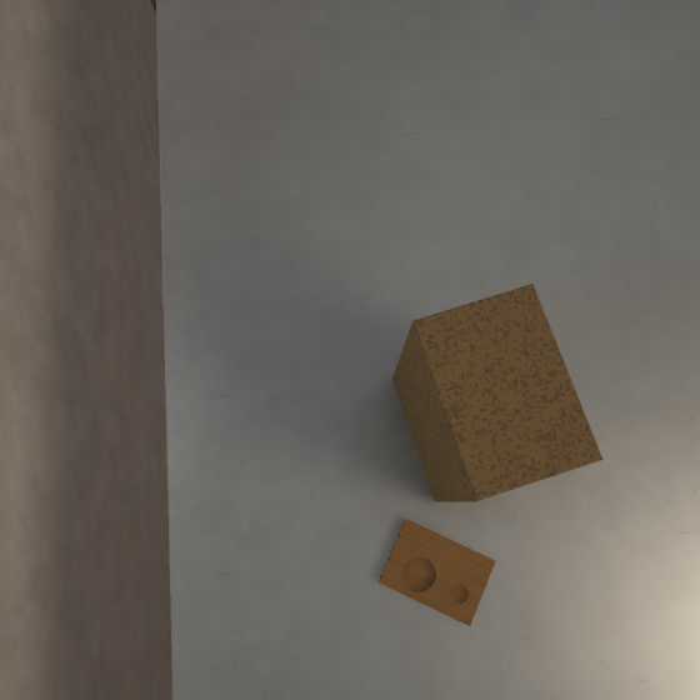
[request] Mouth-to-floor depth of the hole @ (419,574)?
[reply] 0.6 cm.
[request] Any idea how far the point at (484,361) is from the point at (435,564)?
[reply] 27.0 cm.
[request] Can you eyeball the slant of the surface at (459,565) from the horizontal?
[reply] 0°.
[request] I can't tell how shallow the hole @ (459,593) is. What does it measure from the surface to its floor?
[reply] 0.4 cm.
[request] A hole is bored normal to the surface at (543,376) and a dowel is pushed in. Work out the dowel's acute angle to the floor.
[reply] 90°.
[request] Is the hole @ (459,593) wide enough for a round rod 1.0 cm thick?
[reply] Yes.
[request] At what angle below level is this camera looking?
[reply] 77°.
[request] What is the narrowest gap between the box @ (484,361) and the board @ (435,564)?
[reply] 2.7 cm.
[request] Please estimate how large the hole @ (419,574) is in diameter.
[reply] 3.3 cm.
